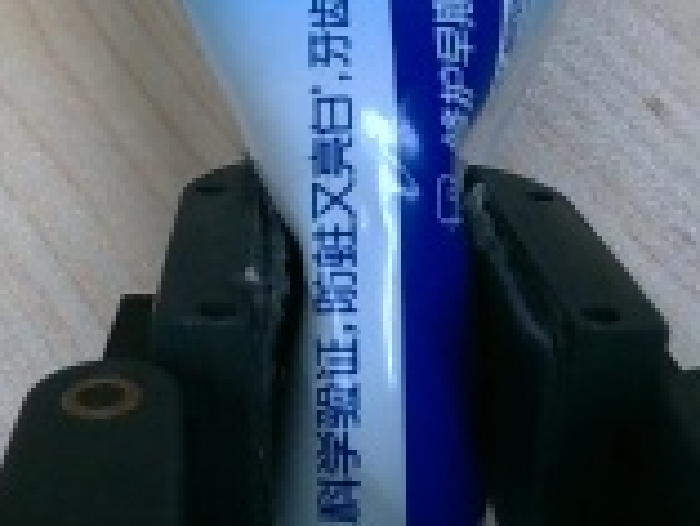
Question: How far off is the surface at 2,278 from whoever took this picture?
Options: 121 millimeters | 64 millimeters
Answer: 121 millimeters

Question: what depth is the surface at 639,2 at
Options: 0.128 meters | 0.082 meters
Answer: 0.128 meters

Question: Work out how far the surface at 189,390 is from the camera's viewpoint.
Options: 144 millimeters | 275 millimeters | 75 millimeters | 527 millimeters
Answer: 75 millimeters

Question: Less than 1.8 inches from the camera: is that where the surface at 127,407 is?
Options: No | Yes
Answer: No

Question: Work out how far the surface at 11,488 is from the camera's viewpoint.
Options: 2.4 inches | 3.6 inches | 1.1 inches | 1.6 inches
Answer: 2.4 inches

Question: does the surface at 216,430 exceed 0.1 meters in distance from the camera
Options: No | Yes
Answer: No

